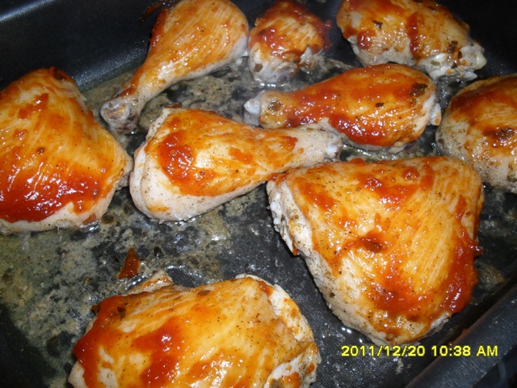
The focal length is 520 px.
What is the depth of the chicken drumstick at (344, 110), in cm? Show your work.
Opposite edges: (243, 106), (439, 106)
Real size ≈ 13.8 cm
Size in the image = 439 − 243 = 196 px
Depth = focal length × real size ÷ size in the image = 520 × 13.8 ÷ 196 = 36.6 cm
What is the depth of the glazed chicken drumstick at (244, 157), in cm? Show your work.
Opposite edges: (148, 130), (336, 156)
Real size ≈ 12.0 cm
Size in the image = √((336 − 148)² + (156 − 130)²) = 190 px
Depth = focal length × real size ÷ size in the image = 520 × 12.0 ÷ 190 = 32.8 cm
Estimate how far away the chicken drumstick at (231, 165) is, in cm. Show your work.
Opposite edges: (146, 135), (335, 157)
Real size ≈ 12.0 cm
Size in the image = √((335 − 146)² + (157 − 135)²) = 190 px
Depth = focal length × real size ÷ size in the image = 520 × 12.0 ÷ 190 = 32.8 cm
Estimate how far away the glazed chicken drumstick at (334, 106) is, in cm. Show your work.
Opposite edges: (244, 107), (439, 107)
Real size ≈ 13.8 cm
Size in the image = 439 − 244 = 195 px
Depth = focal length × real size ÷ size in the image = 520 × 13.8 ÷ 195 = 36.8 cm
